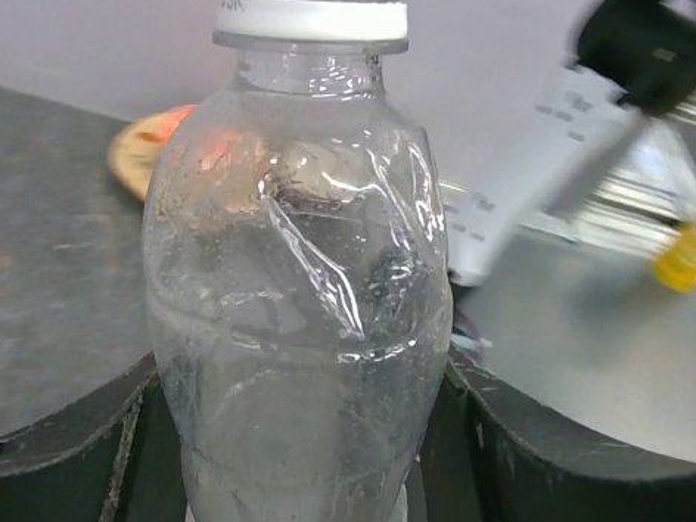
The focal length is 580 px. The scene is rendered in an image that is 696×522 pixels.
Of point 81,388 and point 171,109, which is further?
point 171,109

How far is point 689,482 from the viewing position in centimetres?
4.3

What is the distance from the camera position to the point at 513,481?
0.246 feet

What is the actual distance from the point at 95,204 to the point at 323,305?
0.64 meters

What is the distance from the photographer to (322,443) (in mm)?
91

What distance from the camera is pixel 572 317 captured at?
73.6cm

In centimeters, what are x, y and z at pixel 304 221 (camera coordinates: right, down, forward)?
(-0.6, -0.6, 8.5)

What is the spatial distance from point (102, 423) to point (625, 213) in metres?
0.96

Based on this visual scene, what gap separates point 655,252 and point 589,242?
0.11 meters

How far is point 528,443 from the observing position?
7.8cm

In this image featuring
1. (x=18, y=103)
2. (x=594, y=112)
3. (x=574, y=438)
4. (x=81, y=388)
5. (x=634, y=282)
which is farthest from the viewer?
(x=634, y=282)

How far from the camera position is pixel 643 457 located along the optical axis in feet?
0.24

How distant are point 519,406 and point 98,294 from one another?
1.824ft

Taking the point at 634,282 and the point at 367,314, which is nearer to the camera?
the point at 367,314

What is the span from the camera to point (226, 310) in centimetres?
8.7

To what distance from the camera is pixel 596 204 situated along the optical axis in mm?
912

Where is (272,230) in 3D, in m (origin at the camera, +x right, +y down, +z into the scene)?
(-0.011, -0.004, 0.085)

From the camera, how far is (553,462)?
0.225 feet

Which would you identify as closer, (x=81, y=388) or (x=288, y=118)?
(x=288, y=118)

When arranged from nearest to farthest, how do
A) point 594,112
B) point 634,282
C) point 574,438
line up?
point 574,438
point 594,112
point 634,282

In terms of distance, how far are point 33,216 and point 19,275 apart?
8.2 centimetres

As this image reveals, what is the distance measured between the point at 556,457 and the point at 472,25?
696 millimetres

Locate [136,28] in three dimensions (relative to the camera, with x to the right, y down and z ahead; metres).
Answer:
(-0.268, -0.294, 0.716)
